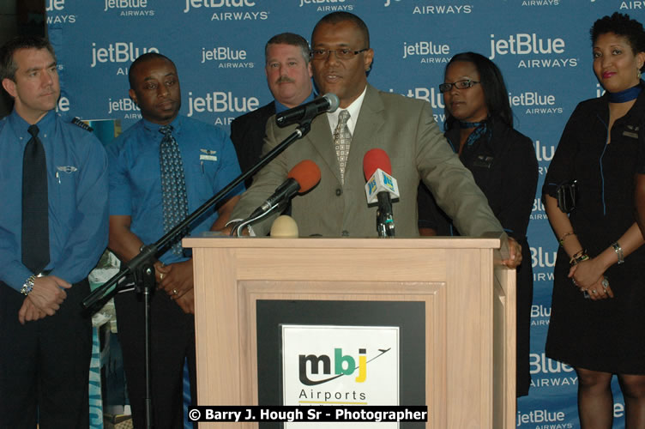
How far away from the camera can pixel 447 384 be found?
165 cm

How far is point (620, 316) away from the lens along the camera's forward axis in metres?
3.37

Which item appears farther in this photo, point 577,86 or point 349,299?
point 577,86

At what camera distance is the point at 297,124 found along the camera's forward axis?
9.04ft

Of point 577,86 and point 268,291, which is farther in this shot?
point 577,86

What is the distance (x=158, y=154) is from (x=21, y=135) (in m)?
0.70

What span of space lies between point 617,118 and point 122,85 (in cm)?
300

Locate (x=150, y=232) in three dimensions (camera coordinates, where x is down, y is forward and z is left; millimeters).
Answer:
(101, 3541, 940)

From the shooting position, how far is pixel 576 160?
141 inches

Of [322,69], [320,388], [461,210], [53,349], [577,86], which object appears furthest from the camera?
[577,86]

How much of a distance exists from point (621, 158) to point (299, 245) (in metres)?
2.39

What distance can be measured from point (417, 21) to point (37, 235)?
256 centimetres

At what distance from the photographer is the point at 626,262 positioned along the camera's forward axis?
3.35m

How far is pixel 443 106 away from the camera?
4.10 metres

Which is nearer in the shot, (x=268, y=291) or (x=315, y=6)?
(x=268, y=291)

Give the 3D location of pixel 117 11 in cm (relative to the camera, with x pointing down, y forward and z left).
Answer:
(-131, 418, 133)

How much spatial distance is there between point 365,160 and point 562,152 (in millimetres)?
2088

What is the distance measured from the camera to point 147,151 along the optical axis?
358cm

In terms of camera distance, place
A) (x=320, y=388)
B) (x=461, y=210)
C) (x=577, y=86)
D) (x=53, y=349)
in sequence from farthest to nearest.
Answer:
(x=577, y=86), (x=53, y=349), (x=461, y=210), (x=320, y=388)

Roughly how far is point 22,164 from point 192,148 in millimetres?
870

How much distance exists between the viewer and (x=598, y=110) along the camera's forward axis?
3.54 meters

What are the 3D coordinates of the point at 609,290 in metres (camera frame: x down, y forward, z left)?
(0.40, 3.37, -1.49)

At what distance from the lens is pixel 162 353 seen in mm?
3568
